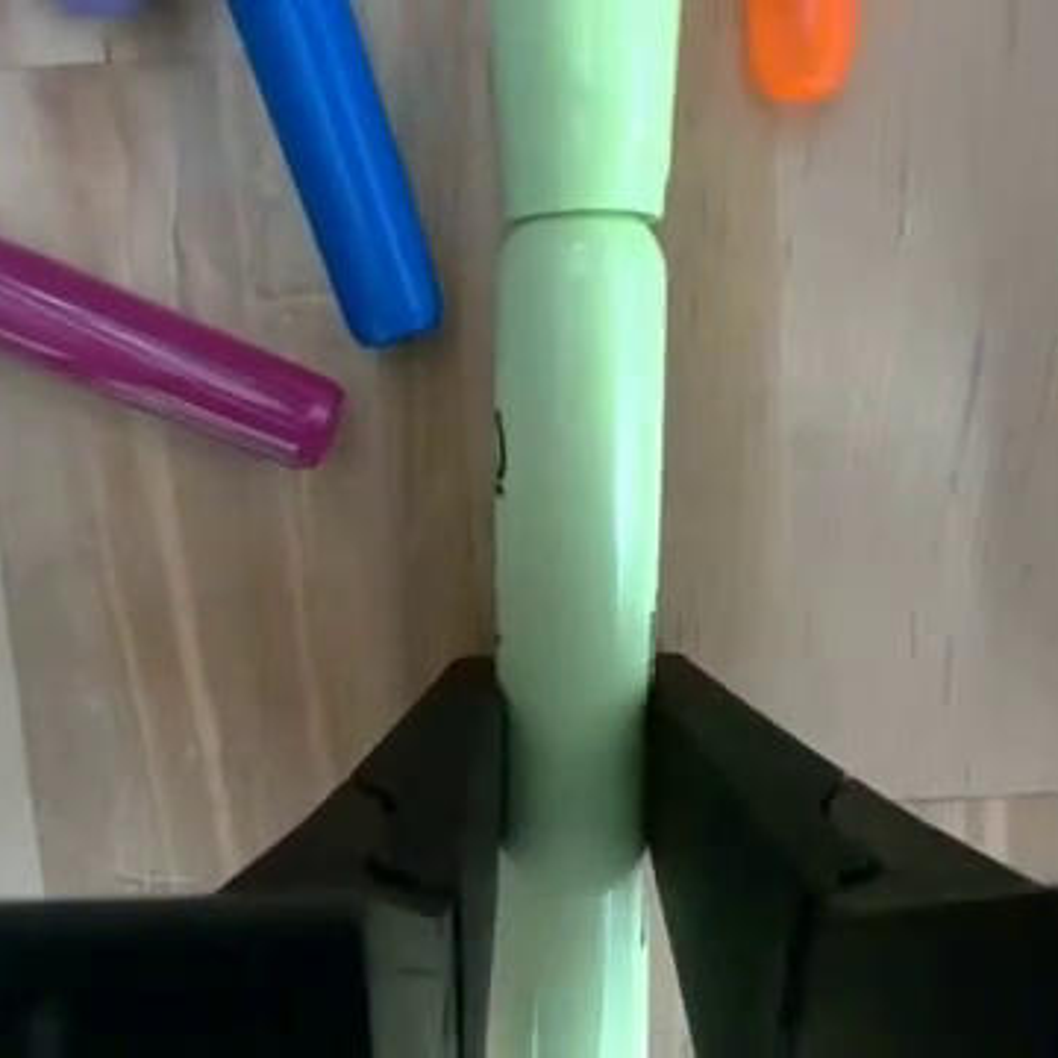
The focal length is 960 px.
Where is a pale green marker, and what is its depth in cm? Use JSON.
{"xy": [580, 48], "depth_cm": 8.2}
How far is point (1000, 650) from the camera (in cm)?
10.9
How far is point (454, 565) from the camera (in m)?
0.106
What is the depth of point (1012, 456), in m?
0.105
